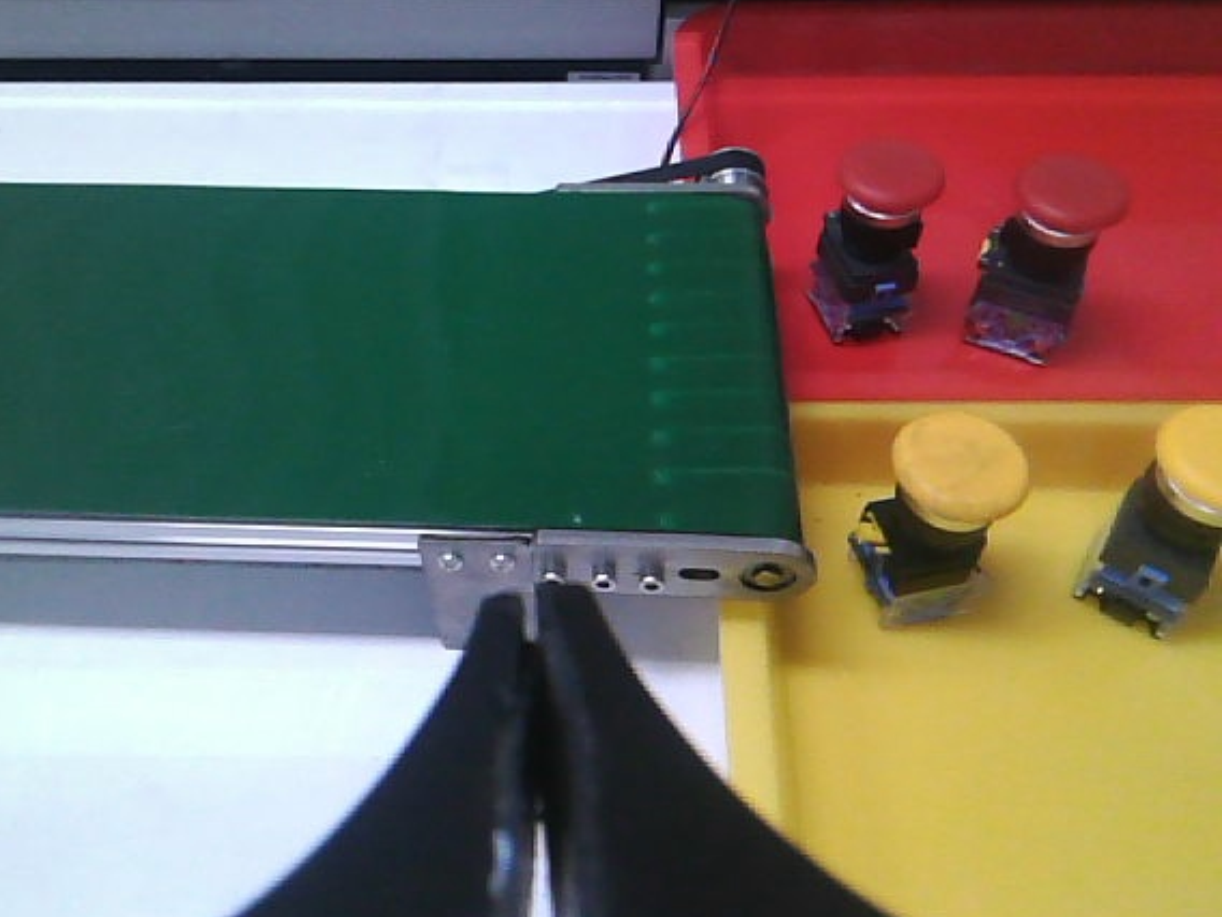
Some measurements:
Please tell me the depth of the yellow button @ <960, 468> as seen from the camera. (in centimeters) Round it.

31

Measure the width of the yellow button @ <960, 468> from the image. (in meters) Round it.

0.04

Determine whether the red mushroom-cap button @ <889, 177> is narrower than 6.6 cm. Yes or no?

yes

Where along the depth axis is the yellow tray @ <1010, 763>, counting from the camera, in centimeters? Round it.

33

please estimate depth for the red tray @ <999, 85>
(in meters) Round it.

0.54

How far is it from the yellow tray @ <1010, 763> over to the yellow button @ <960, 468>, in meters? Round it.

0.10

